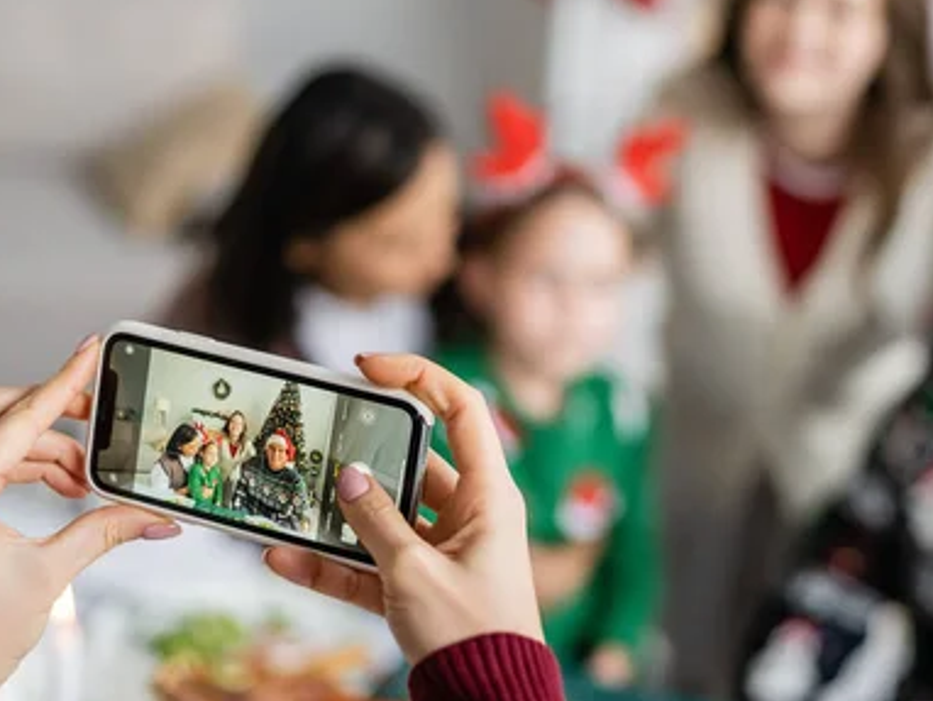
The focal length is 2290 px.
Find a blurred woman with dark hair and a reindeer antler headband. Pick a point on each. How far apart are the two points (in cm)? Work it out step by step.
Blurred woman with dark hair: pixel (814, 247), depth ≈ 249.3 cm
Reindeer antler headband: pixel (543, 169), depth ≈ 226.0 cm
Difference in the image plane ≈ 29.9 cm
Depth difference = 249.3 - 226.0 = 23.3 cm
Total distance = √(difference in the image plane² + depth difference²) = √(29.9² + 23.3²) = 37.9 cm
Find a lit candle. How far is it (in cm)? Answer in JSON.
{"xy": [64, 697], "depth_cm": 152.4}
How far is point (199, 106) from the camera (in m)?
3.25
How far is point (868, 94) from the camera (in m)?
2.37
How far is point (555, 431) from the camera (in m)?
2.18
